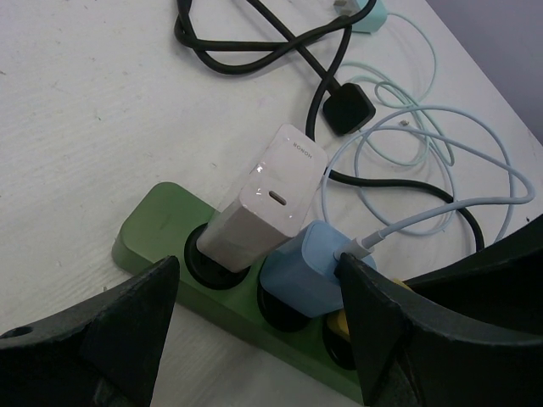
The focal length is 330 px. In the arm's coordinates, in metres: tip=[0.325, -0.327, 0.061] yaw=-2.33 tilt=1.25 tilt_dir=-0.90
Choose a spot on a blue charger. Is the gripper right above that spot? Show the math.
Blue charger: pixel (297, 275)
Going straight down, the gripper lands at: (258, 260)
Offset right in the picture ≈ 0.019 m
Offset up in the picture ≈ -0.005 m
Picture right, in the arm's axes = (cos(yaw), sin(yaw)) = (cos(-2.33), sin(-2.33)) = (-0.688, -0.725)
Picture up, in the arm's axes = (-sin(yaw), cos(yaw)) = (0.725, -0.688)
Move = offset right · picture right + offset up · picture up = 0.019 · (-0.688, -0.725) + (-0.005) · (0.725, -0.688) = (-0.017, -0.010) m
Goal = tip + move = (0.325, -0.327) + (-0.017, -0.010) = (0.308, -0.337) m
Length of the move = √((-0.017)² + (-0.010)²) = 0.01972 m
Lined up (within 0.02 m)? 0.01972 < 0.02, so yes
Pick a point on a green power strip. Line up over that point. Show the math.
Green power strip: pixel (153, 233)
Going straight down, the gripper lands at: (258, 260)
Offset right in the picture ≈ -0.043 m
Offset up in the picture ≈ 0.015 m
Picture right, in the arm's axes = (cos(yaw), sin(yaw)) = (cos(-2.33), sin(-2.33)) = (-0.688, -0.725)
Picture up, in the arm's axes = (-sin(yaw), cos(yaw)) = (0.725, -0.688)
Move = offset right · picture right + offset up · picture up = -0.043 · (-0.688, -0.725) + 0.015 · (0.725, -0.688) = (0.040, 0.021) m
Goal = tip + move = (0.325, -0.327) + (0.040, 0.021) = (0.365, -0.306) m
Length of the move = √(0.040² + 0.021²) = 0.045 m
Lined up already (within 0.02 m)? 0.045 ≥ 0.02, so no
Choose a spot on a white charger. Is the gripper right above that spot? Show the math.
White charger: pixel (265, 216)
Going straight down, the gripper lands at: (258, 260)
Offset right in the picture ≈ -0.007 m, after correcting for the viewing angle (in raw pixels, the point is right of the landing spot)
Offset up in the picture ≈ 0.011 m
Picture right, in the arm's axes = (cos(yaw), sin(yaw)) = (cos(-2.33), sin(-2.33)) = (-0.688, -0.725)
Picture up, in the arm's axes = (-sin(yaw), cos(yaw)) = (0.725, -0.688)
Move = offset right · picture right + offset up · picture up = -0.007 · (-0.688, -0.725) + 0.011 · (0.725, -0.688) = (0.013, -0.002) m
Goal = tip + move = (0.325, -0.327) + (0.013, -0.002) = (0.338, -0.329) m
Length of the move = √(0.013² + (-0.002)²) = 0.013 m
Lined up (within 0.02 m)? 0.013 < 0.02, so yes
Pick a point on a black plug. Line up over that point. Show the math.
Black plug: pixel (348, 109)
Going straight down, the gripper lands at: (258, 260)
Offset right in the picture ≈ 0.094 m
Offset up in the picture ≈ 0.144 m
Picture right, in the arm's axes = (cos(yaw), sin(yaw)) = (cos(-2.33), sin(-2.33)) = (-0.688, -0.725)
Picture up, in the arm's axes = (-sin(yaw), cos(yaw)) = (0.725, -0.688)
Move = offset right · picture right + offset up · picture up = 0.094 · (-0.688, -0.725) + 0.144 · (0.725, -0.688) = (0.040, -0.167) m
Goal = tip + move = (0.325, -0.327) + (0.040, -0.167) = (0.365, -0.494) m
Length of the move = √(0.040² + (-0.167)²) = 0.172 m
Lined up already (within 0.02 m)? 0.172 ≥ 0.02, so no
